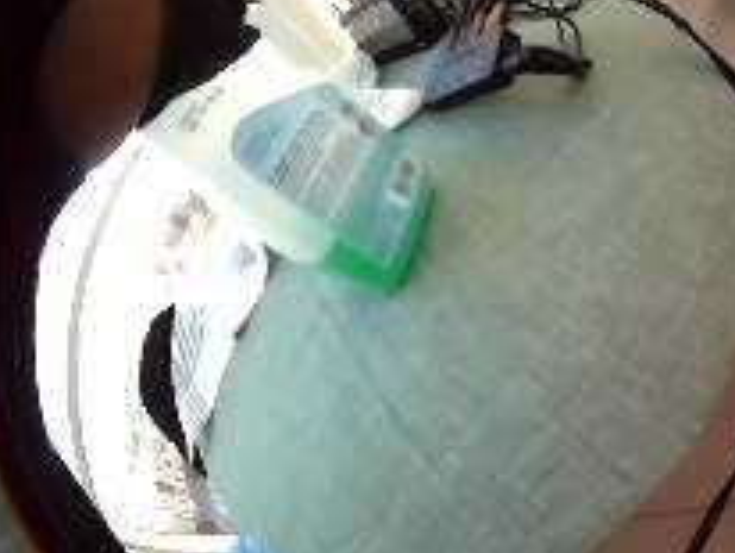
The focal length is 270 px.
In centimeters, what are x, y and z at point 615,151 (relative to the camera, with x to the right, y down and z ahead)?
(11.0, -5.6, 8.1)

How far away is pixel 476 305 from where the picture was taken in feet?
0.37

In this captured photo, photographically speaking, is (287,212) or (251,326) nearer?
(287,212)

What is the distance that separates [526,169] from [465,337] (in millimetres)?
90

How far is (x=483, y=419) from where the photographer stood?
0.09 metres

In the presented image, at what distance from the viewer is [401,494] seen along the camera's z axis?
4.05 inches

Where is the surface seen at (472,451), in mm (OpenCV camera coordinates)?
(38, 70, 90)

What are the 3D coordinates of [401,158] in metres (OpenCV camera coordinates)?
(0.017, -0.063, 0.137)

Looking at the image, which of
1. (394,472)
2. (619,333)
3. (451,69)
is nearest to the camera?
(619,333)

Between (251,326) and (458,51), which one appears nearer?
(458,51)

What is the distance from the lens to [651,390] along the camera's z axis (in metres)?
0.05

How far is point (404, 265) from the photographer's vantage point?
0.15 meters

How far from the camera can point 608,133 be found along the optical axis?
8.5 cm

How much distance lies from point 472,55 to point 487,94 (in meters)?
0.04

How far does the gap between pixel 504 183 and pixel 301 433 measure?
0.648 ft

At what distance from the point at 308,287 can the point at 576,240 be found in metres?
0.19

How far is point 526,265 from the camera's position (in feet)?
0.33

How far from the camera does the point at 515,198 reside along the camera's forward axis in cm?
11.5

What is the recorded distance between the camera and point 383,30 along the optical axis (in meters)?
0.28

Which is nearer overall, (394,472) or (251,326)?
(394,472)

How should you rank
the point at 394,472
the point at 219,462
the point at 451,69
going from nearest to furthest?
the point at 394,472 → the point at 451,69 → the point at 219,462

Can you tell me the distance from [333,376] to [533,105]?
0.687 feet

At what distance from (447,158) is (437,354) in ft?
0.40
